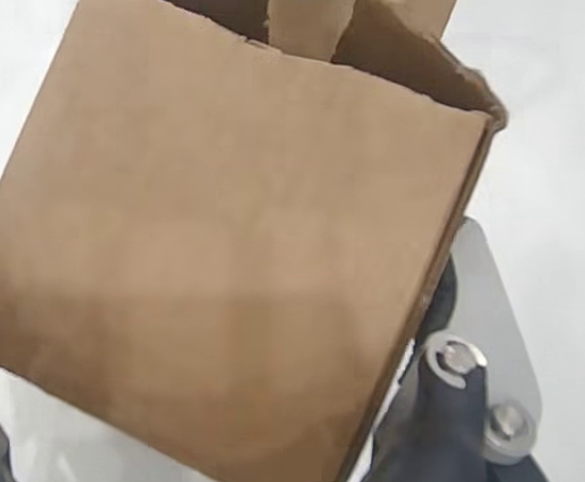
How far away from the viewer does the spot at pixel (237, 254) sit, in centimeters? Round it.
Around 9 centimeters.
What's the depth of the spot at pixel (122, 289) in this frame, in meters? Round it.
About 0.09 meters.
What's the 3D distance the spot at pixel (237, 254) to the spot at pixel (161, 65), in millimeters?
38 millimeters
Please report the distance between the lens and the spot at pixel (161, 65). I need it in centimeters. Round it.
The camera is 9 centimeters from the spot at pixel (161, 65).
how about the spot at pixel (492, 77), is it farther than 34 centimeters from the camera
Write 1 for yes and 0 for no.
0
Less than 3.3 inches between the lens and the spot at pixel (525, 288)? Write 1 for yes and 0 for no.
0
